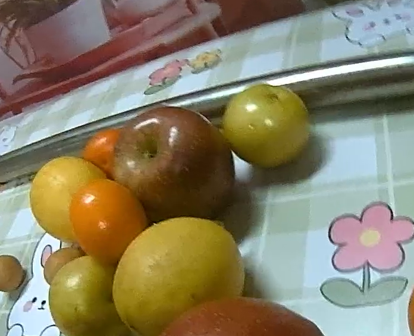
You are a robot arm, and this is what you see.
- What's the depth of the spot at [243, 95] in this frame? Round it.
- Around 10 in.
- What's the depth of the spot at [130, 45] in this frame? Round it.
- Around 26 in.
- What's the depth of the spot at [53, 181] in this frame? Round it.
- Around 10 in.
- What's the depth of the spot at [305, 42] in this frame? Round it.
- Around 14 in.
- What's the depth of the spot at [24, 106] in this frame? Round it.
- Around 30 in.
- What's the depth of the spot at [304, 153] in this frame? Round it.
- Around 10 in.
